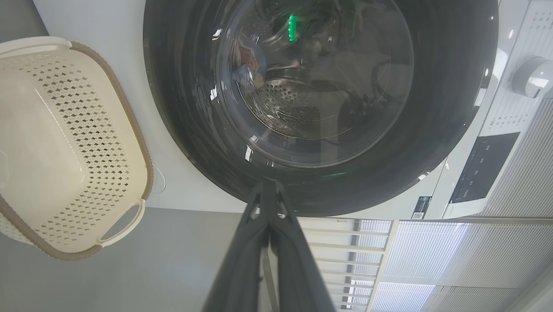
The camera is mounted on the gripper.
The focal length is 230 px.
How much farther into the scene does pixel (73, 200) lie than pixel (388, 160)?
1) 0.06 meters 2) 0.01 meters 3) 0.03 meters 4) 0.12 meters
1)
Pixel (95, 301) is further than pixel (69, 209) by how much?
1) 0.04 meters 2) 0.09 meters 3) 0.06 meters 4) 0.03 meters
3)
distance camera pixel (524, 51)
1) 0.95 meters 2) 0.50 meters 3) 0.14 meters 4) 0.27 meters
4)
